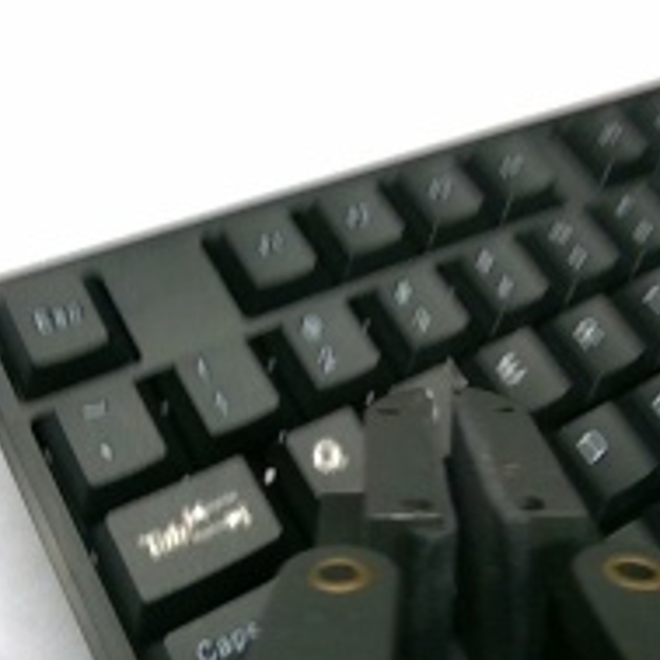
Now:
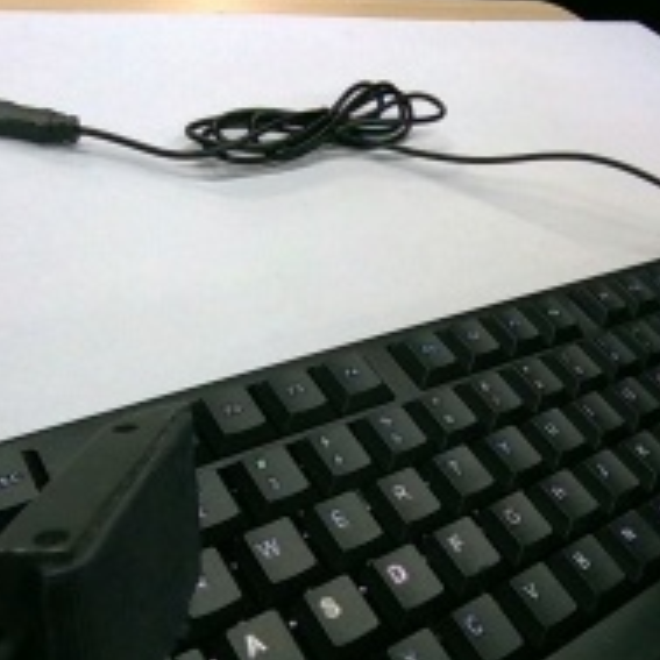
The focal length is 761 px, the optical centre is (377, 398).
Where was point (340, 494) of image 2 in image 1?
[509, 334]
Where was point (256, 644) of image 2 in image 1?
hidden
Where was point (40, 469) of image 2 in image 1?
[106, 302]
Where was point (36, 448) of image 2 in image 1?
[99, 274]
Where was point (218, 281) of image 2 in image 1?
[314, 45]
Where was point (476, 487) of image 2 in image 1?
out of view
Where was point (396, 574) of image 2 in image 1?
[592, 447]
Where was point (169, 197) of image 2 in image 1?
out of view
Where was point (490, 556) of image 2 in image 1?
out of view
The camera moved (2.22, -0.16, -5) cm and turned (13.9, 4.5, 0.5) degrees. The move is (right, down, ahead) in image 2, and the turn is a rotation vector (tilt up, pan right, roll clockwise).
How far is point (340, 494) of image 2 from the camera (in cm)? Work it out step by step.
Same point in image 1: (509, 334)
Lens distortion: small
Without the rotation = (509, 334) rotated by (-13.9, -4.5, -0.5) degrees = (449, 519)
Disparity in x = 449 − 340 = 109 px
Pixels from centre = 449 − 377 = 72 px
Depth = (focal length × move right − pixels from centre × move ahead) / disparity = (761 × 2.22 − 72 × (-5)) / 109 = (1689.42 − (-360)) / 109 = 2049.42 / 109 = 18.8 cm
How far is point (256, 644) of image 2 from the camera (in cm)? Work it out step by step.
Same point in image 1: hidden, so can't triangulate
Depth ≈ 15.5 cm
